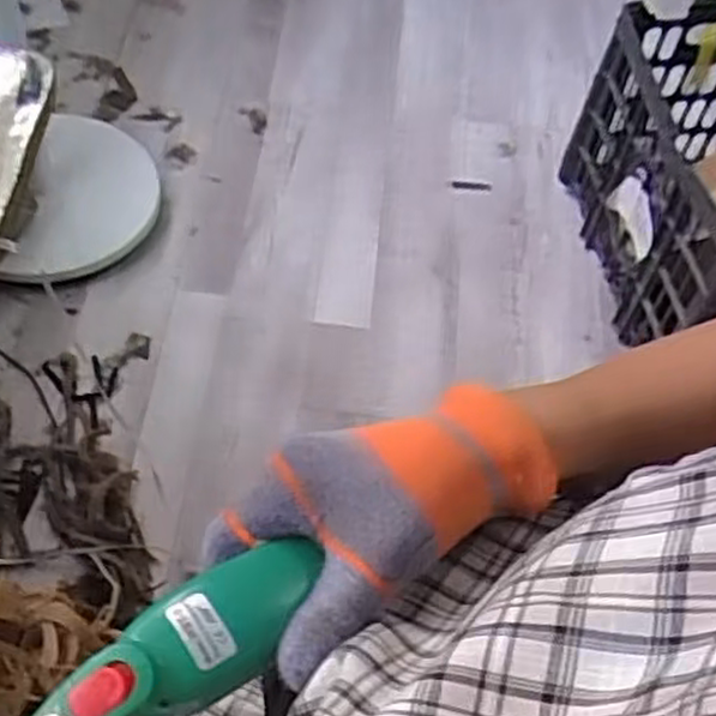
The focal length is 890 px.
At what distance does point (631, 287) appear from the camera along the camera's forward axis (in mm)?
1316

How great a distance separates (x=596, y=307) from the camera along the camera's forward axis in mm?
1357

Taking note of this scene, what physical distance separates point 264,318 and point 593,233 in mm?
508

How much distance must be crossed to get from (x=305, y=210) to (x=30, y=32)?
2.231 feet

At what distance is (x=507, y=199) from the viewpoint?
1.508 metres

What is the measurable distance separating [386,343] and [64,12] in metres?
0.932

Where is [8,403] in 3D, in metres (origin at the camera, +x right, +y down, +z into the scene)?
(-0.468, 0.062, 1.153)

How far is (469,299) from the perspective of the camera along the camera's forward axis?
1346 mm

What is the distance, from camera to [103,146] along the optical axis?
1.455 metres

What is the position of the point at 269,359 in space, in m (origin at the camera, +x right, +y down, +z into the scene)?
(-0.128, 0.008, 1.261)

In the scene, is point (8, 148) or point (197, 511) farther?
point (197, 511)

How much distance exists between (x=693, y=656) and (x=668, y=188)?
1025 mm

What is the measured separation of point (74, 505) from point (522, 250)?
78.3 centimetres

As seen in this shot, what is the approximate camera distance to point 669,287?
120.9cm

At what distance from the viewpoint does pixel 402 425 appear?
360 millimetres

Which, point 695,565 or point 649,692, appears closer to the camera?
point 649,692

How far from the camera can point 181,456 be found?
111.1cm

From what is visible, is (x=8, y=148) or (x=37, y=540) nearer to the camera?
(x=8, y=148)

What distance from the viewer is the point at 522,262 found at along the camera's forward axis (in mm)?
1428

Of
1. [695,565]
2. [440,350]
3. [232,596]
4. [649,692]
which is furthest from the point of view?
[440,350]

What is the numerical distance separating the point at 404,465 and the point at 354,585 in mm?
52

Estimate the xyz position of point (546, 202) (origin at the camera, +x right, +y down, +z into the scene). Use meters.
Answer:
(0.282, -0.226, 1.516)

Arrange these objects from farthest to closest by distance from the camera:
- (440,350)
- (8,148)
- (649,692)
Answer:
(440,350) > (8,148) > (649,692)
